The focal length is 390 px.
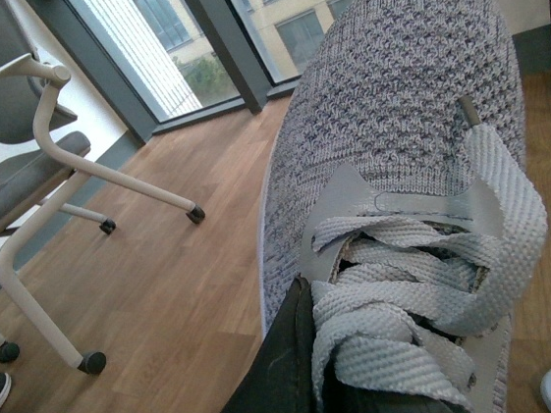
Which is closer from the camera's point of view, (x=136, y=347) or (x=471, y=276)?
(x=471, y=276)

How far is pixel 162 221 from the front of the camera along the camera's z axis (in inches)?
57.00

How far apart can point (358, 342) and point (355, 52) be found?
0.091 m

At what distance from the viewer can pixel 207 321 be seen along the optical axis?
0.906 metres

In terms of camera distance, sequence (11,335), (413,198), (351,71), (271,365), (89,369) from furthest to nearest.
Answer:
1. (11,335)
2. (89,369)
3. (351,71)
4. (413,198)
5. (271,365)

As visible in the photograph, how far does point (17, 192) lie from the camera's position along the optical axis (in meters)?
0.869

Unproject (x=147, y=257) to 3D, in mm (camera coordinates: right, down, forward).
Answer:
(-420, 168, 1292)

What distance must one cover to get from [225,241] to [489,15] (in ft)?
3.466

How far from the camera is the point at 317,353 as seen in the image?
0.066 metres

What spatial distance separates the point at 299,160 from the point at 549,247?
692 millimetres

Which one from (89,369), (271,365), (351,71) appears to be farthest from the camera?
(89,369)

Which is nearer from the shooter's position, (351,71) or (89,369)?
(351,71)

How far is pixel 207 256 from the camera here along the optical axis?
3.684 ft

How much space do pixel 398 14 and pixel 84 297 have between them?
1389mm

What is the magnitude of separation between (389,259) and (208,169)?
5.010 ft

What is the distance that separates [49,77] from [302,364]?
94.5 centimetres

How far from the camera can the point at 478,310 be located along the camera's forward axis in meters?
0.070

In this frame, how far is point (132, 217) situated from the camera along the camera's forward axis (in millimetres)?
1618

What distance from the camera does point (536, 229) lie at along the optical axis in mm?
67

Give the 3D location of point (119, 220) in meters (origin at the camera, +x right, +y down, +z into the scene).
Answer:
(-0.663, 0.059, 1.665)

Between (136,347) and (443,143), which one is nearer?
(443,143)

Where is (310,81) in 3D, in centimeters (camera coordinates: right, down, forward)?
(1.2, -4.2, 13.3)

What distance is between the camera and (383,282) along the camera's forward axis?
0.245 feet
